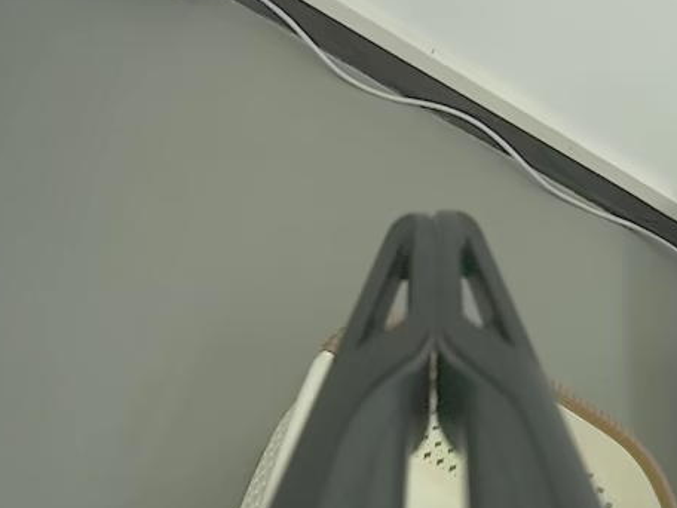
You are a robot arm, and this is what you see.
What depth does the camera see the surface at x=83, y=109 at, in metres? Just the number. 0.572
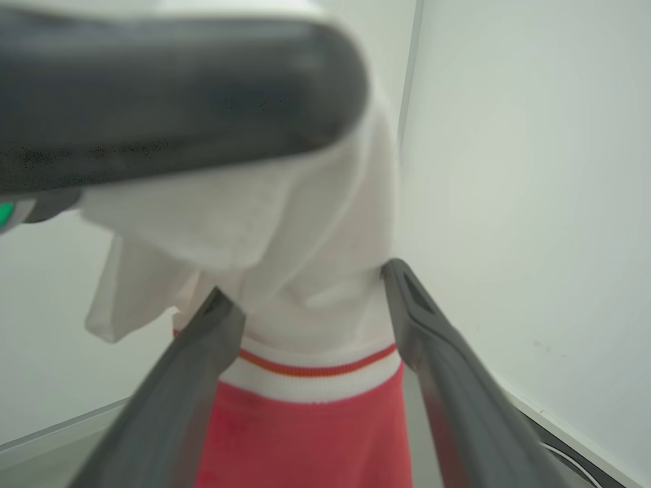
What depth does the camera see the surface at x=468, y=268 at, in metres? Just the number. 0.688
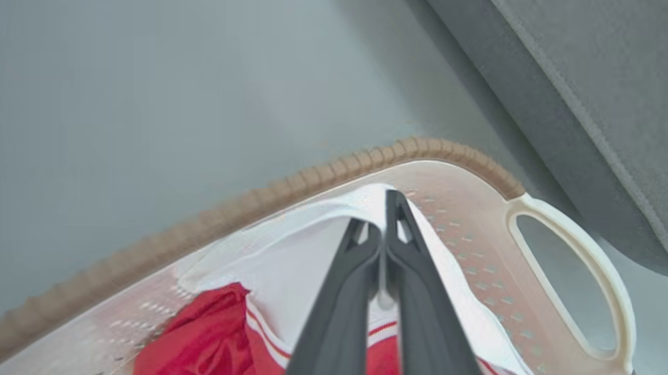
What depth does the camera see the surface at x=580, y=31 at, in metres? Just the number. 0.226
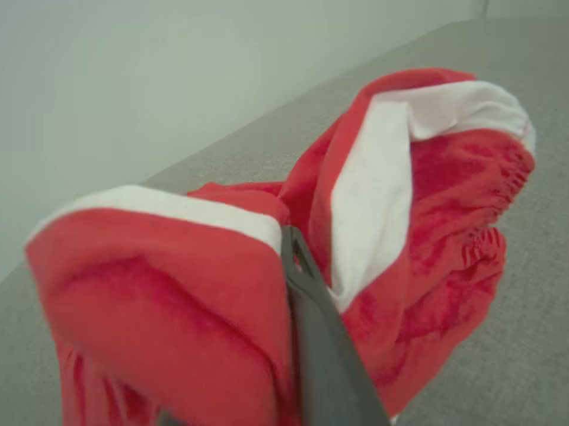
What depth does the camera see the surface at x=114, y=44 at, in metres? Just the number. 0.347
